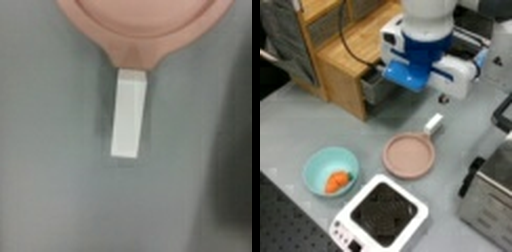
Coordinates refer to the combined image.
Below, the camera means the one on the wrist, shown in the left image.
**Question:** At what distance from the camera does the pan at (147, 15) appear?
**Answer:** Depth: 9 inches.

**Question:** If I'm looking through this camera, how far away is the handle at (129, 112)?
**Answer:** Maybe 9 inches.

